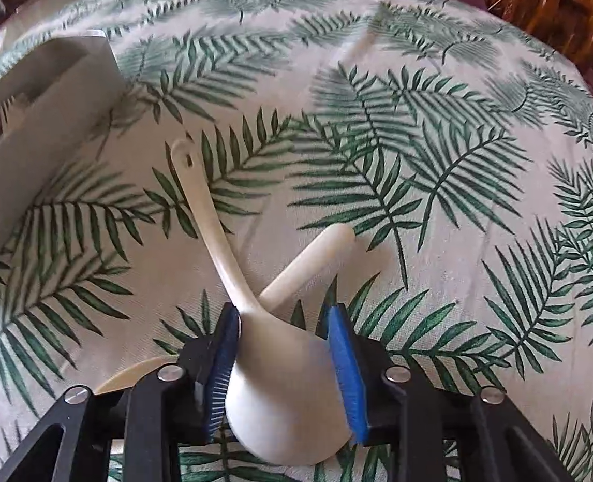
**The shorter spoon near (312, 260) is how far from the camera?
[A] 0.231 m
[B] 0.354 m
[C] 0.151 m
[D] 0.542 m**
C

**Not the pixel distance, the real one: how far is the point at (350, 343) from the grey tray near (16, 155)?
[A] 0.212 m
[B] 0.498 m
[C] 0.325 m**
A

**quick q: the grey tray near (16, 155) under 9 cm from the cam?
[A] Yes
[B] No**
B

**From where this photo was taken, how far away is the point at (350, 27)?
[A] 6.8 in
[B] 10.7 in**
B

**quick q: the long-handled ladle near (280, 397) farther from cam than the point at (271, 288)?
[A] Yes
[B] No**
B

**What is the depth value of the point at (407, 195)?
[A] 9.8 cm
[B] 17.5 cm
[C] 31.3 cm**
B

